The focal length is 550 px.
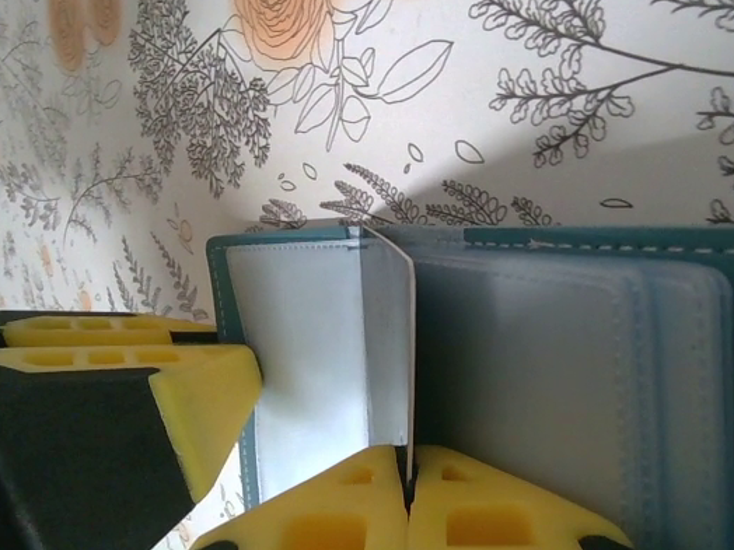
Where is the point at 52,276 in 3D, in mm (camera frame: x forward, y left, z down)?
(318, 177, 1)

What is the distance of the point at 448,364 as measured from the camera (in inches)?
4.04

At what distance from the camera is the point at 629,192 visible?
82 mm

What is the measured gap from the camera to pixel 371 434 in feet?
0.43

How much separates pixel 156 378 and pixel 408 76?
86 millimetres

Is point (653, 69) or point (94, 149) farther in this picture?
point (94, 149)

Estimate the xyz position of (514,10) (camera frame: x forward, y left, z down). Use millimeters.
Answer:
(89, -25, -45)

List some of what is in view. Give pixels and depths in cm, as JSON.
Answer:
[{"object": "dark teal two-panel card holder", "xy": [579, 350], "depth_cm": 7.9}, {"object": "thin pale leaf", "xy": [388, 337], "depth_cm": 11.7}]

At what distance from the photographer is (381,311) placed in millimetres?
118

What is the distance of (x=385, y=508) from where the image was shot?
0.07m

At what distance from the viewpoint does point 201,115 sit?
0.17 metres

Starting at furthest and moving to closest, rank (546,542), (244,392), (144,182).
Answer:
(144,182), (244,392), (546,542)

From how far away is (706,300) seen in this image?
6.6 cm

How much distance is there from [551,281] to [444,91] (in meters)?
0.04

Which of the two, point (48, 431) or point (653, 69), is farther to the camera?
point (48, 431)

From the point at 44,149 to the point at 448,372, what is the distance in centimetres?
26.7

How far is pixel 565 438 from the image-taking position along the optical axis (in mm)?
83

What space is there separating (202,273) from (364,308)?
8.3 centimetres
